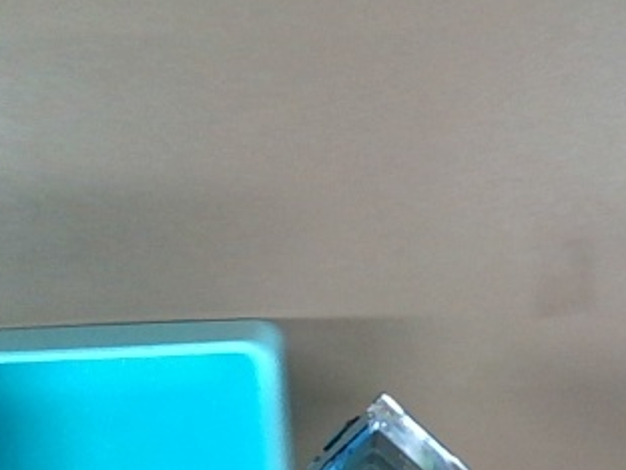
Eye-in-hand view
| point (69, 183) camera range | 0.298 m |
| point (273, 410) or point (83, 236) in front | Point (273, 410) |
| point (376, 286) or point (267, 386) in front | Point (267, 386) |
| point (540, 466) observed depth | 0.295 m |
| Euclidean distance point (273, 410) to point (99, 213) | 0.109 m |
